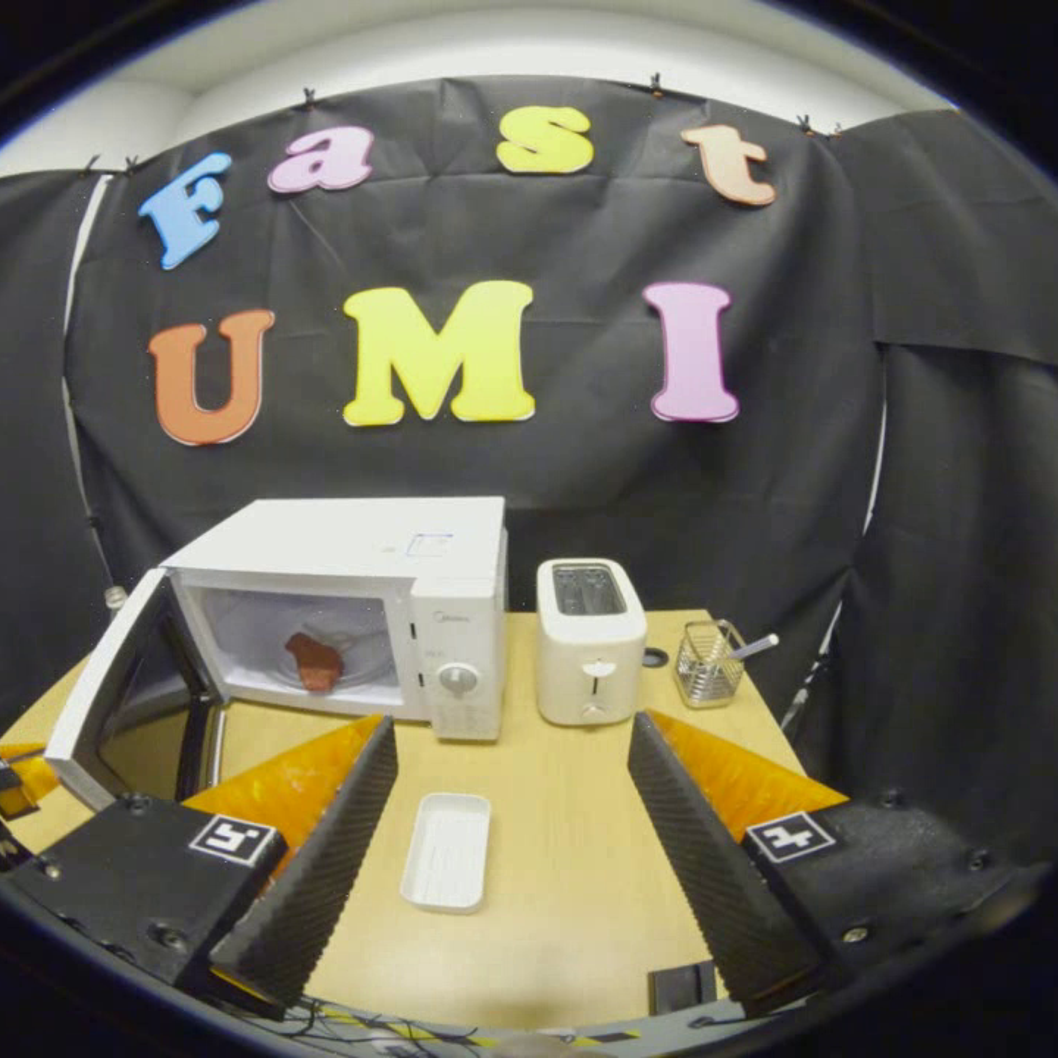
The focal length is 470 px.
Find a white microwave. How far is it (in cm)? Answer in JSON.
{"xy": [381, 578], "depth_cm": 45.6}
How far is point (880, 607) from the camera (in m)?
0.787
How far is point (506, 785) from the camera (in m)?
0.459
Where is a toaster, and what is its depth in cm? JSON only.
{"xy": [589, 644], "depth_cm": 50.0}
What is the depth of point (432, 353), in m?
0.806
